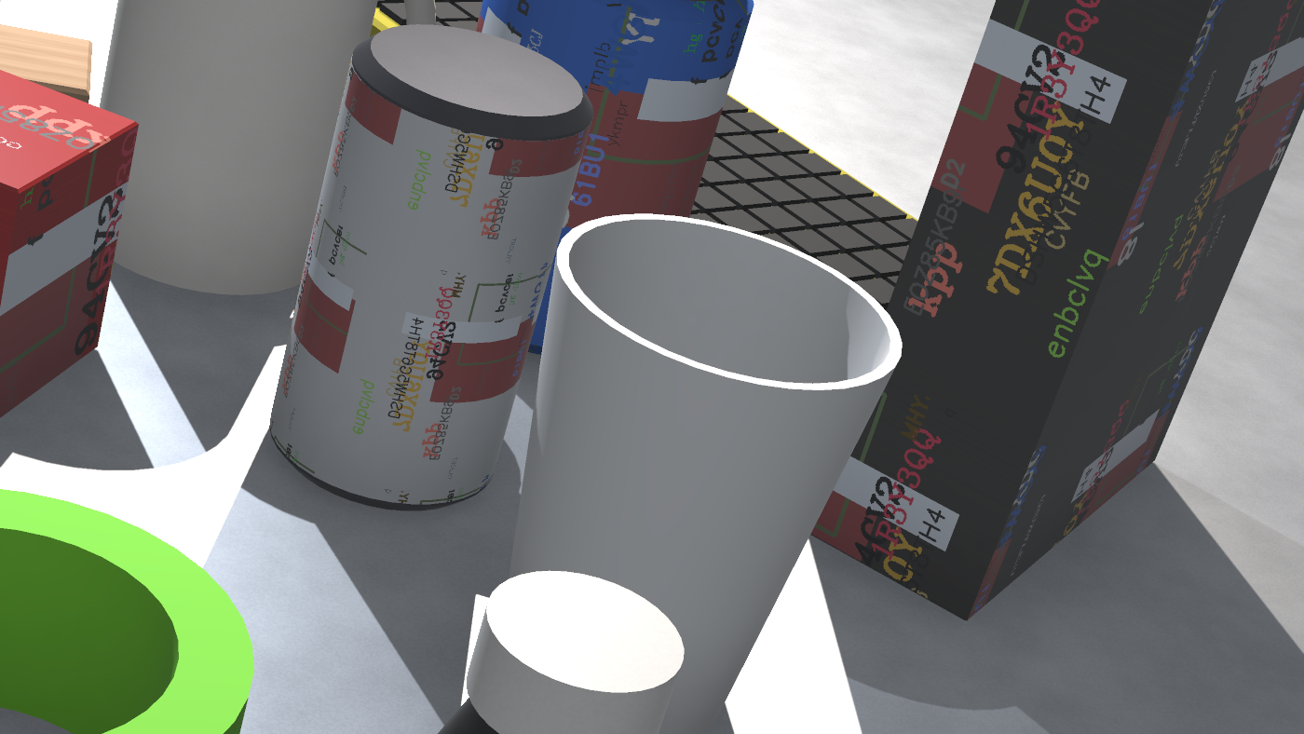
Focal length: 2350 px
The photo places the cup at (690, 437) at a depth of 53.6 cm.
The photo places pixel (536, 105) at a depth of 61.4 cm.
The photo places pixel (558, 288) at a depth of 55.3 cm.
The photo places the can at (427, 265) at a depth of 61.6 cm.
The photo places pixel (289, 531) at a depth of 63.2 cm.
The photo places pixel (588, 22) at a depth of 70.7 cm.
